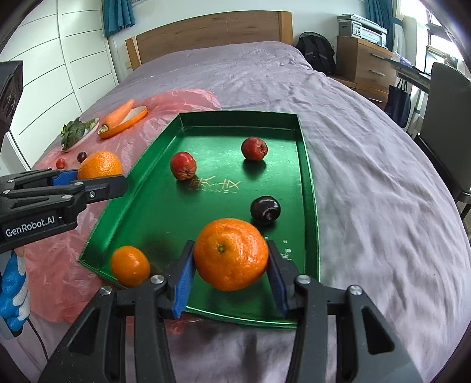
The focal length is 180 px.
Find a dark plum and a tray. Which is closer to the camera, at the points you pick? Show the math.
Dark plum: at (265, 210), depth ~ 16.5 cm
Tray: at (153, 188), depth ~ 22.6 cm
Comparison: 16.5 < 22.6
Closer: dark plum
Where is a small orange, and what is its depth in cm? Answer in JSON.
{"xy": [130, 266], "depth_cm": 12.9}
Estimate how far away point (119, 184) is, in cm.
13.0
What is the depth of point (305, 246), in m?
0.156
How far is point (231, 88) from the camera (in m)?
0.497
